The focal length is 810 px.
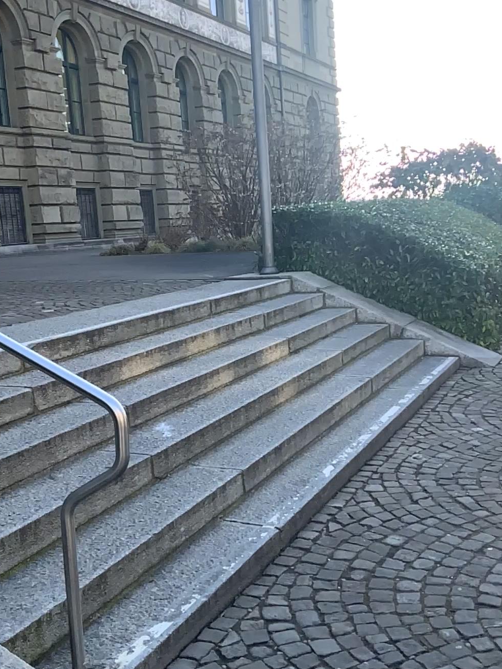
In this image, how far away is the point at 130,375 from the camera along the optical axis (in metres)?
4.81

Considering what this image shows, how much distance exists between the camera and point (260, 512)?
3855 mm

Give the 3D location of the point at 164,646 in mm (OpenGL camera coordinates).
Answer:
(-293, -1070, -2813)

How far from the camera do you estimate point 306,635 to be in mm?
2929

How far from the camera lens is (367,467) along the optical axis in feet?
15.3

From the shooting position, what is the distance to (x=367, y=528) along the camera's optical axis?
3847 mm

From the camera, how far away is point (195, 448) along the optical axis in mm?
4335

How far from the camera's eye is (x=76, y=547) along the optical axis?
10.5ft

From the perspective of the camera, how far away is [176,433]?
14.1ft

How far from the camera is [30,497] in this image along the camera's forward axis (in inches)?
132

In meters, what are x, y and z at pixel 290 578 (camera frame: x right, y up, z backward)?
(0.17, -1.01, -3.37)

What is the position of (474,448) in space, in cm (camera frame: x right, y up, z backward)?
(137, -70, -492)
